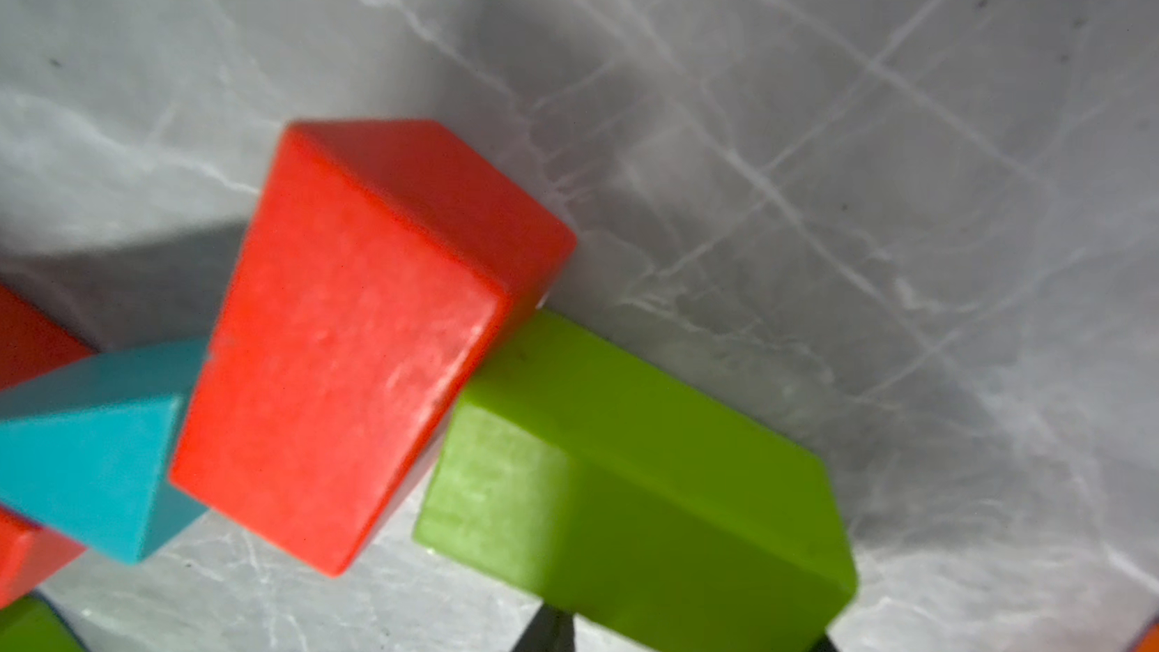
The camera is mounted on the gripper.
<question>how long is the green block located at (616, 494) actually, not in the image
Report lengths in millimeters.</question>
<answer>61 millimeters</answer>
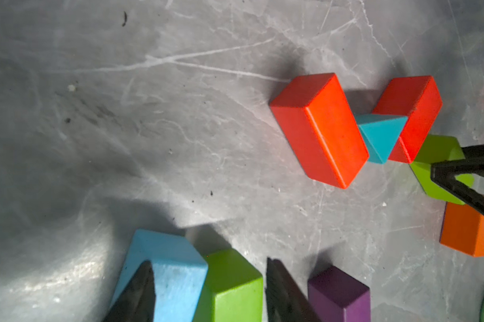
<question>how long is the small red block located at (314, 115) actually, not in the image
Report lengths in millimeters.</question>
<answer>67 millimeters</answer>
